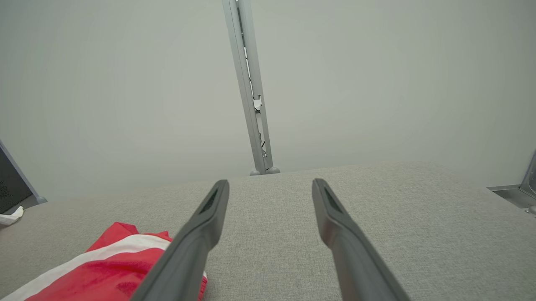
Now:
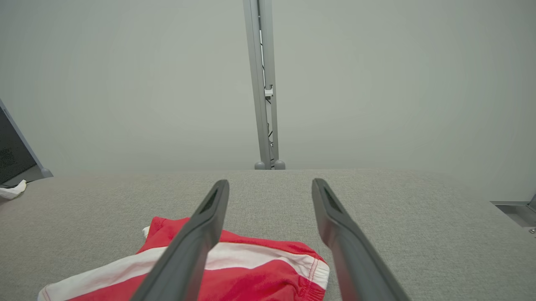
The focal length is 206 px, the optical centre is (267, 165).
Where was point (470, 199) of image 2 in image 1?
[458, 181]
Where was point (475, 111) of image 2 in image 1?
[455, 103]
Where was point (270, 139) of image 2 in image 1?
[263, 148]
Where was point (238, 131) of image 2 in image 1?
[231, 142]
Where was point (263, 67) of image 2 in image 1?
[249, 79]
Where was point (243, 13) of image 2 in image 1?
[227, 31]
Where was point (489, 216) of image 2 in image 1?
[477, 194]
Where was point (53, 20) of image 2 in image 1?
[44, 50]
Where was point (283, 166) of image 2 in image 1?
[278, 172]
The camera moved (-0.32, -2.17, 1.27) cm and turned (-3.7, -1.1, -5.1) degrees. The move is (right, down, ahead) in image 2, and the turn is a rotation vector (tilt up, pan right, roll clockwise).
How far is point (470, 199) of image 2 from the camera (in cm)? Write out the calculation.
Match in image 1: (458, 181)
Lens distortion: too large to triangulate
Depth ≈ 33.0 cm
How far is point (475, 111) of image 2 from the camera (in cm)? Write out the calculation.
Match in image 1: (455, 103)
Lens distortion: too large to triangulate
Depth ≈ 59.9 cm
